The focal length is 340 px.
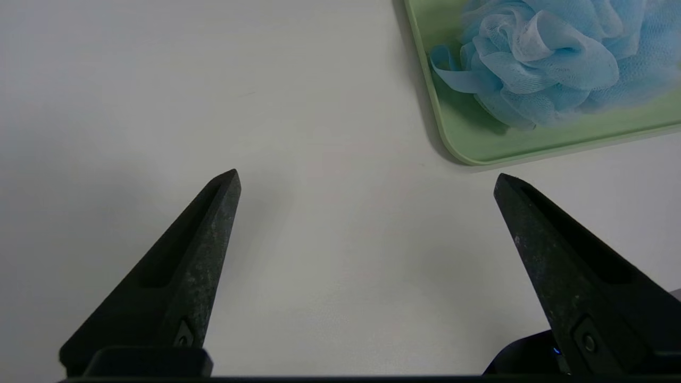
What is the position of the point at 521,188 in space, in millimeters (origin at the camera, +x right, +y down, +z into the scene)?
(59, -2, 111)

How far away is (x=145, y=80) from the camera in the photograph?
0.259 meters

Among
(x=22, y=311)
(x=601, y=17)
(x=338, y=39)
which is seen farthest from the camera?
(x=338, y=39)

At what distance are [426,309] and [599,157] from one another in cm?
21.8

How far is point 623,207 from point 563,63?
182mm

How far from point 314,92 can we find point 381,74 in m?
0.060

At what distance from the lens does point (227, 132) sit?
263 millimetres

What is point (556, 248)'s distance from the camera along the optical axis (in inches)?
3.50

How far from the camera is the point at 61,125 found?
245mm

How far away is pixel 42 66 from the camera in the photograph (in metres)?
0.249

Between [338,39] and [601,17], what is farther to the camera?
[338,39]

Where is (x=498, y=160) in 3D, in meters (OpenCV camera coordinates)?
(0.132, -0.028, 0.284)

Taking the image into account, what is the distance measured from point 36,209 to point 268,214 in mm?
157

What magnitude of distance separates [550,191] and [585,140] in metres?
0.062

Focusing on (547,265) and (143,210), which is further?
(143,210)

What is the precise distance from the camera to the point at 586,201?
30.3 centimetres

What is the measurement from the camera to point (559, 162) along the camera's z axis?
0.306 meters

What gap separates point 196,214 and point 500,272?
0.258m

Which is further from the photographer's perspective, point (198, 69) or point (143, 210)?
point (198, 69)

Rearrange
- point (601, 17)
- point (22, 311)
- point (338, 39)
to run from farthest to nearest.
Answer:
point (338, 39)
point (22, 311)
point (601, 17)

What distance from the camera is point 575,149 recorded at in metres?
0.310

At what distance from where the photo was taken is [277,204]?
26.0 centimetres

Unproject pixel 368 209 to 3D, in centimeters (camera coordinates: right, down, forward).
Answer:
(2.3, 1.2, 27.1)
